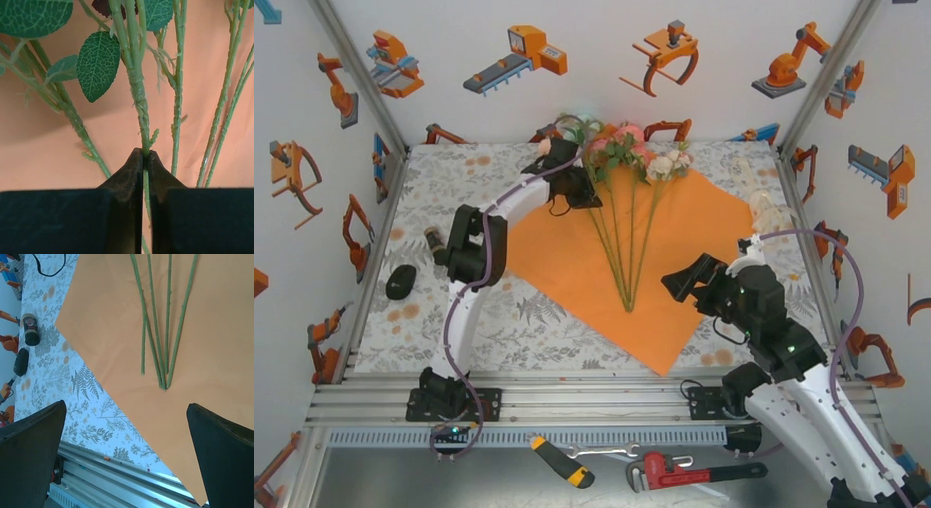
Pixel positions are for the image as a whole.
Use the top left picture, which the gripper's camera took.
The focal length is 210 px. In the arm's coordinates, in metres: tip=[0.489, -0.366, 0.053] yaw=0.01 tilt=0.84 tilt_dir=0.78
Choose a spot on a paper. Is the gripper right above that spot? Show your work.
Paper: pixel (29, 137)
Where the gripper would land: (121, 140)
Offset right in the picture ≈ -0.067 m
Offset up in the picture ≈ 0.018 m
Picture right, in the arm's axes = (cos(yaw), sin(yaw)) = (cos(0.01), sin(0.01)) = (1.000, 0.010)
Picture up, in the arm's axes = (-sin(yaw), cos(yaw)) = (-0.010, 1.000)
Move = offset right * picture right + offset up * picture up = -0.067 * (1.000, 0.010) + 0.018 * (-0.010, 1.000) = (-0.067, 0.017) m
Target = tip + move = (0.489, -0.366) + (-0.067, 0.017) = (0.422, -0.349) m
Length of the move = sqrt((-0.067)^2 + 0.017^2) = 0.069 m
Lined up (within 0.02 m)? 0.069 >= 0.02, so no
